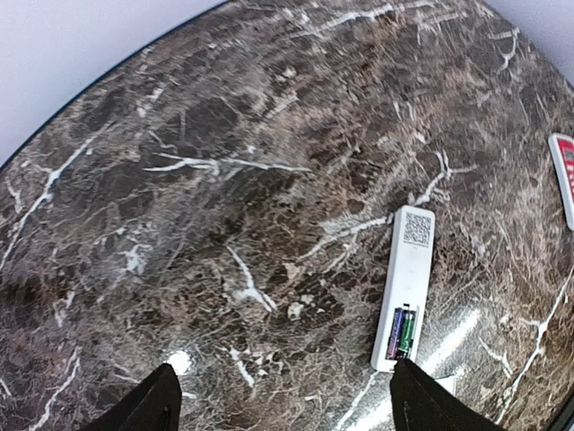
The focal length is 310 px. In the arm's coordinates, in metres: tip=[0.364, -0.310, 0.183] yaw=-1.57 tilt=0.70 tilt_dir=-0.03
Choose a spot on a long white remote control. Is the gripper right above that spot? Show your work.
Long white remote control: at (413, 231)
Going straight down, the gripper lands at: (282, 332)
Gap right in the image ≈ 0.119 m
Gap up in the image ≈ 0.083 m
Image right, in the arm's axes = (cos(yaw), sin(yaw)) = (cos(-1.57), sin(-1.57)) = (0.001, -1.000)
Image up, in the arm's axes = (-sin(yaw), cos(yaw)) = (1.000, 0.001)
Move = gap right × image right + gap up × image up = 0.119 × (0.001, -1.000) + 0.083 × (1.000, 0.001) = (0.083, -0.119) m
Goal = tip + move = (0.364, -0.310) + (0.083, -0.119) = (0.447, -0.429) m
Length of the move = √(0.083² + (-0.119)²) = 0.145 m
Lined up (within 0.02 m)? 0.145 ≥ 0.02, so no
